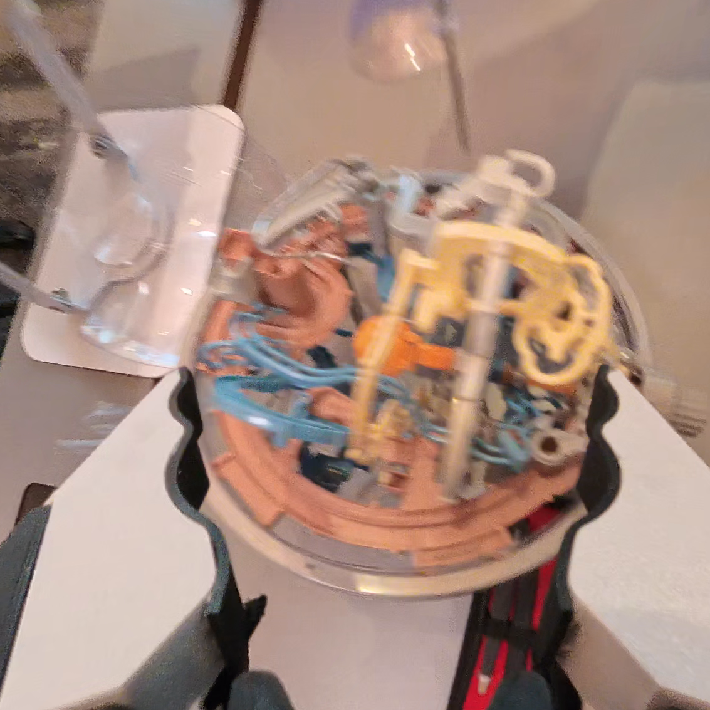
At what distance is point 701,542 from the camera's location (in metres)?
0.07

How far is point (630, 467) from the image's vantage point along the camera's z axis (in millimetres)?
86

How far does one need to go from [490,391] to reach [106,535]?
0.396 ft

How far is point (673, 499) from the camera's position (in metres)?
0.08

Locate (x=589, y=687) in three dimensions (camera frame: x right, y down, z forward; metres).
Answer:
(0.032, 0.046, 0.061)

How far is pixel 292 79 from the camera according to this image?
17.07 inches

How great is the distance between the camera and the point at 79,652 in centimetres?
6.2

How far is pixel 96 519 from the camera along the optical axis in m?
0.08

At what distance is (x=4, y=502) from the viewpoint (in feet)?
1.35

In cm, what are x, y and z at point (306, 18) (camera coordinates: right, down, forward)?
(-3.3, -26.1, 44.6)

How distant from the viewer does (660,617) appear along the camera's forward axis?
0.195 ft

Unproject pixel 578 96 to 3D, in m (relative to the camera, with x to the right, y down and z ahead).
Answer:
(0.150, -0.164, 0.342)

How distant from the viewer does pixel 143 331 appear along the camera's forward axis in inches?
16.07
